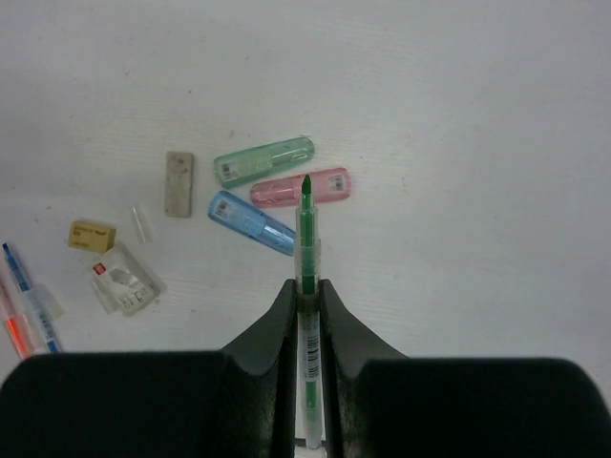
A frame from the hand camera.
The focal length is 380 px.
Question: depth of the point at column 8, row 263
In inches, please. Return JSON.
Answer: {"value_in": 12.6}

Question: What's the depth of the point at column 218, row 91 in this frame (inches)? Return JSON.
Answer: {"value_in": 12.5}

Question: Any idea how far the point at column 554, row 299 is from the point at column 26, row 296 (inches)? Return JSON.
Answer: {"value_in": 18.5}

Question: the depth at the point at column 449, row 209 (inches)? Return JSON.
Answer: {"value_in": 13.1}

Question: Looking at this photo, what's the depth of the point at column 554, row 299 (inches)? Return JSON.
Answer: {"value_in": 13.5}

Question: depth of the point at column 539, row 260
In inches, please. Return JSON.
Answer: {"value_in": 13.3}

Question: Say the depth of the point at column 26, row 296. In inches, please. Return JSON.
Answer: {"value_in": 12.6}

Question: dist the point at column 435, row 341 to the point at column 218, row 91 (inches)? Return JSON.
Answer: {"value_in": 11.5}

